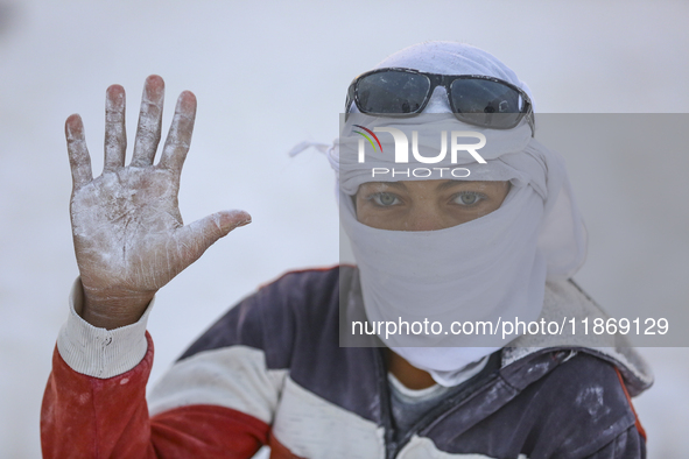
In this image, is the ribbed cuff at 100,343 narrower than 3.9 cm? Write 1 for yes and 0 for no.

0

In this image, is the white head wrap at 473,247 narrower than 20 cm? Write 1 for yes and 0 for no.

0

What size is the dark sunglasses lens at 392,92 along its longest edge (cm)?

Approx. 6.1 cm

